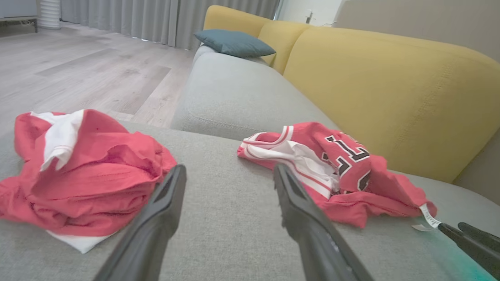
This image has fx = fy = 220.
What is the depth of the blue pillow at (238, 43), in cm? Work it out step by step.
Real size ≈ 63.1 cm
Opposite edges: (194, 35), (275, 51)
Apparent size = √((275 − 194)² + (51 − 35)²) = 83 px
Depth = focal length × real size / apparent size = 220 × 63.1 / 83 = 167.3 cm
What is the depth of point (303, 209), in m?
0.075
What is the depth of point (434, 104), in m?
0.549
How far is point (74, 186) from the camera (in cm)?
18.9
